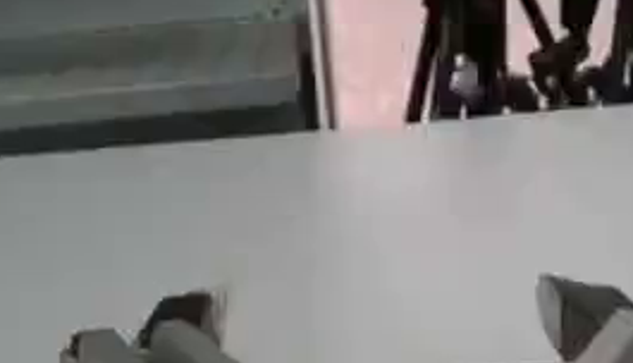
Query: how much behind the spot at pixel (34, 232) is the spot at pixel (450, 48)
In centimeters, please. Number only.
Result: 59.1
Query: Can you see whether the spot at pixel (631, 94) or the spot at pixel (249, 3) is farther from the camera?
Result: spot at pixel (249, 3)
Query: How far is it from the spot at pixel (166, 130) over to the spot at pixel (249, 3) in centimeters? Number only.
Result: 26.2
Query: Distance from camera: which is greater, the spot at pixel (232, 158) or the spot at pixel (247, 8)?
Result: spot at pixel (247, 8)
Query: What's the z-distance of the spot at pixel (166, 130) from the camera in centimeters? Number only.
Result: 139.0
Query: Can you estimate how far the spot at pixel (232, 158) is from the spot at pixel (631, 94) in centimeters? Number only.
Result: 75.6
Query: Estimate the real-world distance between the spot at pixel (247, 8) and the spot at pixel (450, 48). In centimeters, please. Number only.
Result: 41.7
